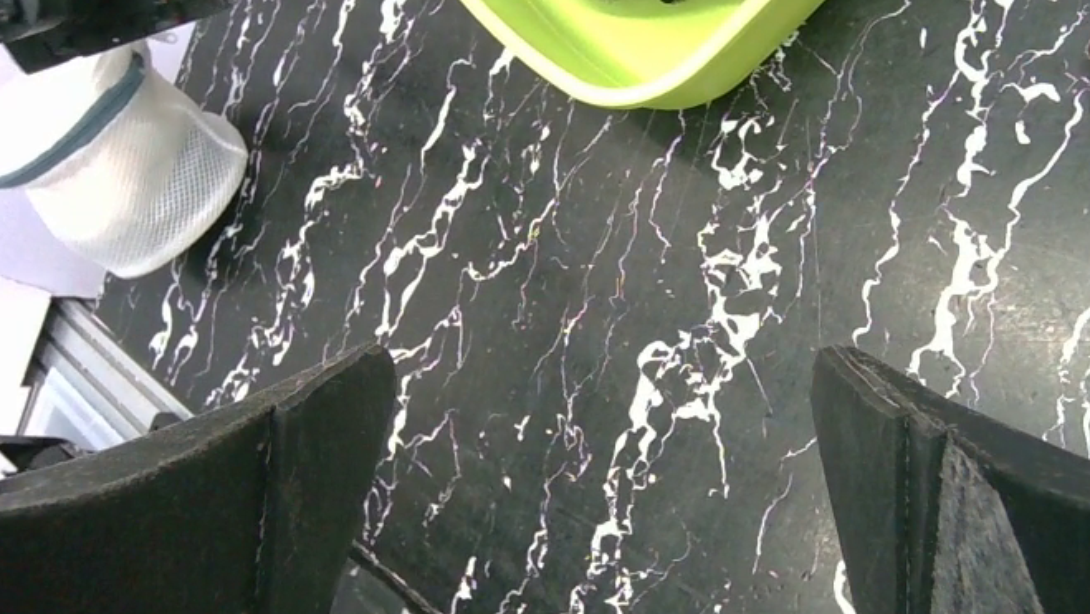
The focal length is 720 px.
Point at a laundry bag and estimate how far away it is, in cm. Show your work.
Pixel: (95, 136)
Endpoints: (45, 224), (169, 84)
Apparent size = √((169 - 45)² + (224 - 84)²) = 187 px
True size ≈ 13.3 cm
Distance from the camera = focal length × true size / apparent size = 720 × 13.3 / 187 = 51.2 cm
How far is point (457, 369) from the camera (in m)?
0.46
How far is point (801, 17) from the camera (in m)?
0.36
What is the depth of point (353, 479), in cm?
11.9
